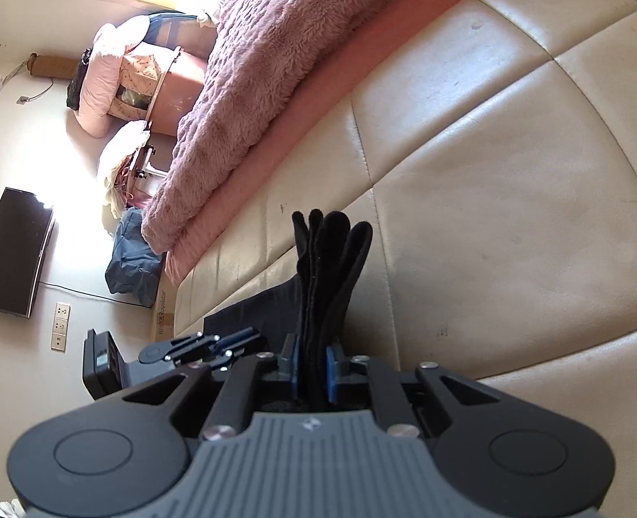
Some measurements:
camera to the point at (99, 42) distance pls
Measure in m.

1.166m.

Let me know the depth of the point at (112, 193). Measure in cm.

Depth: 148.6cm.

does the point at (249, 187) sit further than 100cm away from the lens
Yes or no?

no

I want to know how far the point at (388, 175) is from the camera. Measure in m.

The point at (388, 175) sits about 0.258m away.

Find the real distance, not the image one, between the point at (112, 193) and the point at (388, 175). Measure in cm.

~177.6cm

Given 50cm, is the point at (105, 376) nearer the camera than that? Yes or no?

yes

